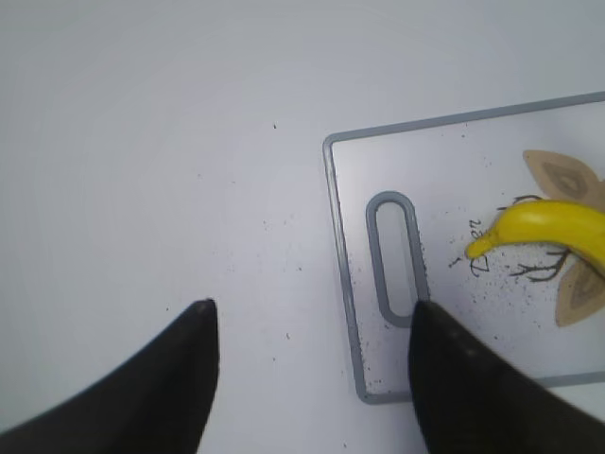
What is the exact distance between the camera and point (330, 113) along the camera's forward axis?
0.397 metres

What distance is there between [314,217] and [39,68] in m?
0.290

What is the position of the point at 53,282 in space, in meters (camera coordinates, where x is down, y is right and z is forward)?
(0.061, -0.223, 0.414)

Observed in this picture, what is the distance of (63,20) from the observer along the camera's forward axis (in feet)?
1.420

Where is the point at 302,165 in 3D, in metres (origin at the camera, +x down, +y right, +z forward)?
(-0.041, -0.003, 0.397)

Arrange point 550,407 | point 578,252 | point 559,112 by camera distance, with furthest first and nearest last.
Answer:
point 559,112, point 578,252, point 550,407

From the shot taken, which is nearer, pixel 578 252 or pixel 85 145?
pixel 578 252

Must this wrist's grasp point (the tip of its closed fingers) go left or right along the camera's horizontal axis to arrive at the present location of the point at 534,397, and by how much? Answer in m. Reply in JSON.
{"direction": "right", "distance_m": 0.035}

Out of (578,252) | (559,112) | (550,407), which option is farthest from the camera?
(559,112)

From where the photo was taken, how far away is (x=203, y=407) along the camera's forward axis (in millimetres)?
106

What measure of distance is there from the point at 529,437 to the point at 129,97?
1.391 ft

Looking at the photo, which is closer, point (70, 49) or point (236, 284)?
point (236, 284)

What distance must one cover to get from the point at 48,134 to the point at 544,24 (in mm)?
438

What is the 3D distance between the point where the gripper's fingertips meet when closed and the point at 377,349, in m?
0.269

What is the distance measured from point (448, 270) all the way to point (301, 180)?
14.1cm

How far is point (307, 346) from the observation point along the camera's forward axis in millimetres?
385

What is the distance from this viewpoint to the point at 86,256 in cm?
41.2

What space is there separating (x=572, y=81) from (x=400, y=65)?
13.6 centimetres

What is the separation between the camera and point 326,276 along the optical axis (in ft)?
1.270

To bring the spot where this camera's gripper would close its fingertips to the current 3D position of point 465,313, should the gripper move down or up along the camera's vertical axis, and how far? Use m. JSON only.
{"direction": "down", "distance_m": 0.047}

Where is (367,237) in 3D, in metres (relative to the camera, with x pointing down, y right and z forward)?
(0.021, 0.051, 0.380)

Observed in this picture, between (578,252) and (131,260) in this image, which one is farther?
(131,260)

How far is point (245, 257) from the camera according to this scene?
39.6cm

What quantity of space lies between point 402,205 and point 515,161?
95 mm

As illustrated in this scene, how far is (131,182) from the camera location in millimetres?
413

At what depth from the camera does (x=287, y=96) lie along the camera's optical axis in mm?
403

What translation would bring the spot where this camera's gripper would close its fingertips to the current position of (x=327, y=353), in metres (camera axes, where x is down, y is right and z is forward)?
(0.083, 0.016, 0.262)
